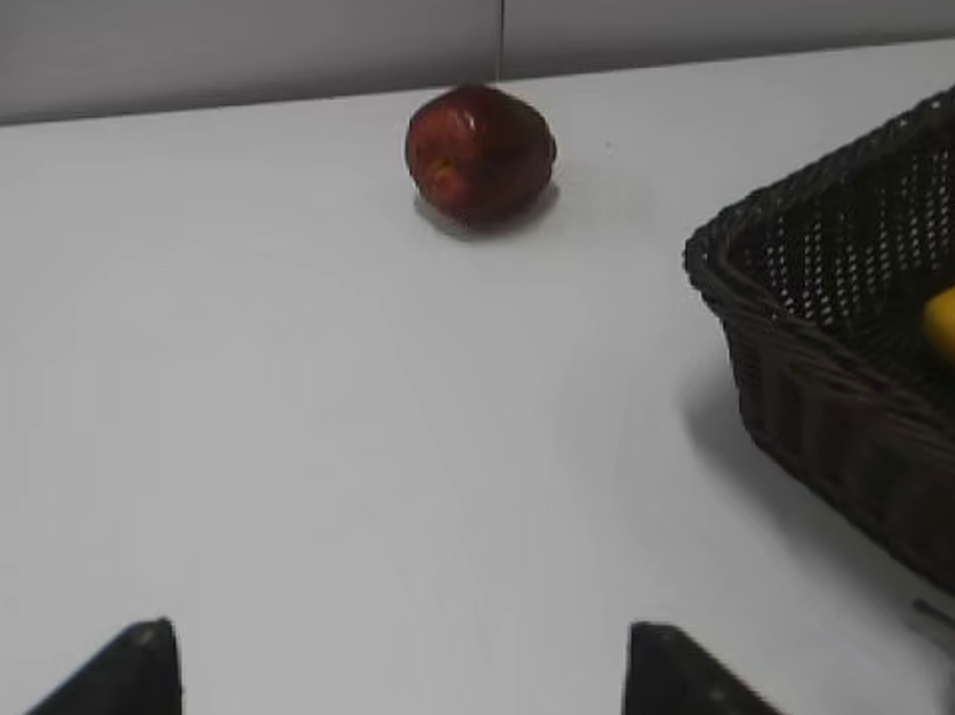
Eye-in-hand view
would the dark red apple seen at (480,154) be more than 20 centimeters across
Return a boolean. False
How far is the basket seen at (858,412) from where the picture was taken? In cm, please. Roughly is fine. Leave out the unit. 34
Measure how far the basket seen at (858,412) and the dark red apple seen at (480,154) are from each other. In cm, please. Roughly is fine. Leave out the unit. 28
